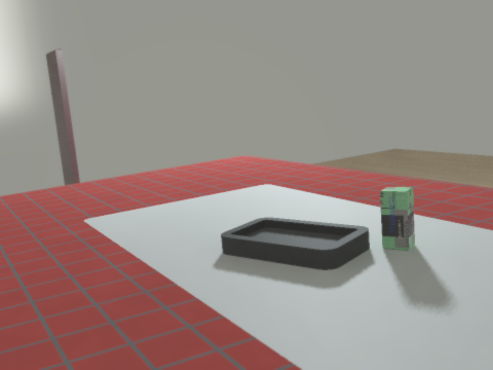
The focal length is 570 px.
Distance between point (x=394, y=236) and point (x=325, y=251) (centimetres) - 7.4 centimetres
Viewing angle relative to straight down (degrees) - 80 deg
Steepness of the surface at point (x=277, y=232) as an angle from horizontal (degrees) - 2 deg
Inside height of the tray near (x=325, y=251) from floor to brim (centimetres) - 0.8 centimetres
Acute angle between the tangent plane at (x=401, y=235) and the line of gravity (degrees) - 0 deg
